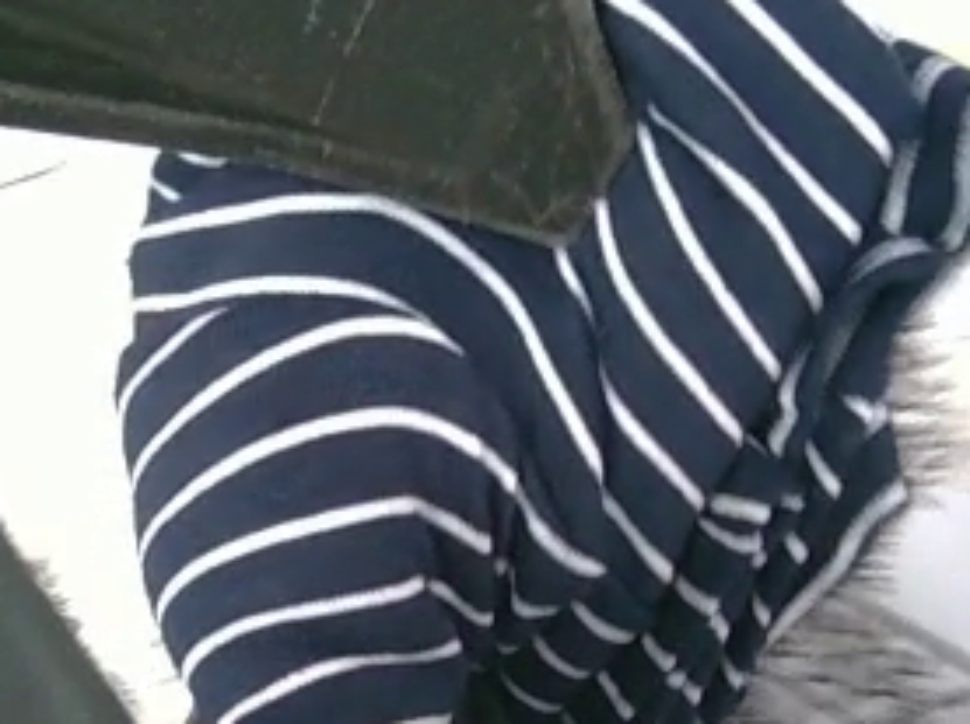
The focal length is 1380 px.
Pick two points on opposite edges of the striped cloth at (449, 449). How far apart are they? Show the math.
Actual size ≈ 6.9 cm
Edges: (141, 237), (755, 660)
Size in pixels = √((755 − 141)² + (660 − 237)²) = 746 px
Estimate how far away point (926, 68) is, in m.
0.113
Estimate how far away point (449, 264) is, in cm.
11.6
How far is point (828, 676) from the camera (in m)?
0.135
